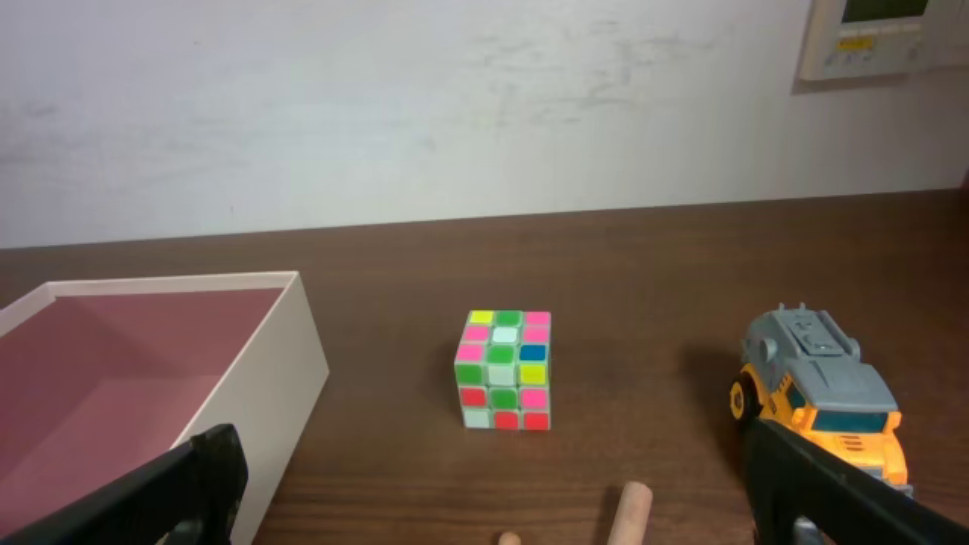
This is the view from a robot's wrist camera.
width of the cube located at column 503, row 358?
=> 56 mm
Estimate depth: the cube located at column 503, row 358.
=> 297 mm
